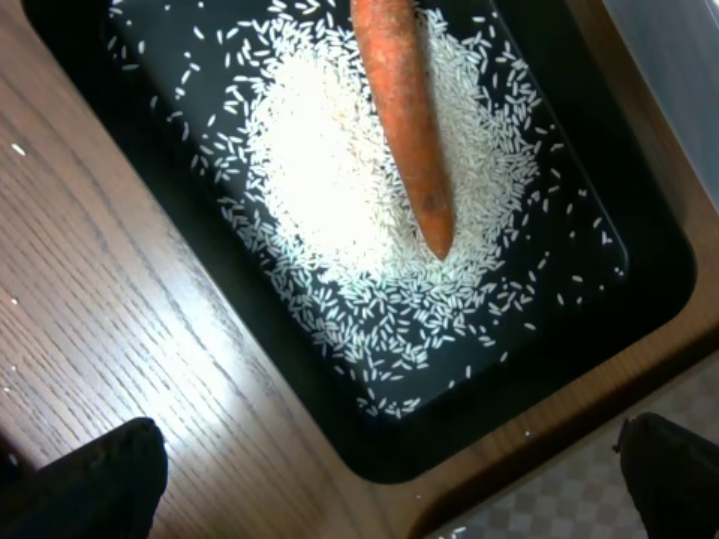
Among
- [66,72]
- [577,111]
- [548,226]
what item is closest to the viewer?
[66,72]

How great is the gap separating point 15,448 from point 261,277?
0.528 feet

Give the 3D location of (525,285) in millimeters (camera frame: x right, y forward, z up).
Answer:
(87, 250, -8)

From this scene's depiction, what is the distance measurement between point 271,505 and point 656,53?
303 millimetres

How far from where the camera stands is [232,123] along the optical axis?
0.236 m

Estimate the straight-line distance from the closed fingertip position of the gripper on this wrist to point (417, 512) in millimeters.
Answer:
210

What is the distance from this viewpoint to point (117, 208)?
0.806ft

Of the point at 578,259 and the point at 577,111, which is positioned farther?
the point at 578,259

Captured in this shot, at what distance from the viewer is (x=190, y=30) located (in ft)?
0.755

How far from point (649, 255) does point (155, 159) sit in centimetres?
24.3

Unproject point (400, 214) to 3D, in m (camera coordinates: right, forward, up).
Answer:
(0.021, 0.243, 0.027)

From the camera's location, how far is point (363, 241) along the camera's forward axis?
246mm

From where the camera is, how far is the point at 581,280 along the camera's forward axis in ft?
0.819

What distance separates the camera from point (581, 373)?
8.73 inches

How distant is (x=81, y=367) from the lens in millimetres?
259

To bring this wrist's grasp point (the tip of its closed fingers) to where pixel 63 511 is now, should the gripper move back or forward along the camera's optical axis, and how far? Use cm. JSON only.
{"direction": "back", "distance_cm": 2.5}

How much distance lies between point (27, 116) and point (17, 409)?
0.489 feet

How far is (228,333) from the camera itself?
256mm

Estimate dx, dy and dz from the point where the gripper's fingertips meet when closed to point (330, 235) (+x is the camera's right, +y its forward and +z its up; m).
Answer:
(-0.019, 0.150, 0.051)

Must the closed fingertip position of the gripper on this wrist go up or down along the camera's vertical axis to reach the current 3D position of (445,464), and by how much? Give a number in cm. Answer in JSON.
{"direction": "down", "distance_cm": 7.6}

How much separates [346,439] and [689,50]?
23.2cm

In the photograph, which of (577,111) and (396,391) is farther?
(396,391)

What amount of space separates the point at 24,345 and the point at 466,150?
24.4 cm

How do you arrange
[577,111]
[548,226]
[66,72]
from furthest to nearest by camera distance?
1. [548,226]
2. [577,111]
3. [66,72]

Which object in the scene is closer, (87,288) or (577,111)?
(577,111)

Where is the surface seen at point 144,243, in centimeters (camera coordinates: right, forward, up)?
(-10.6, 24.8, 1.3)

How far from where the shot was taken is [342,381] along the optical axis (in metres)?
0.258
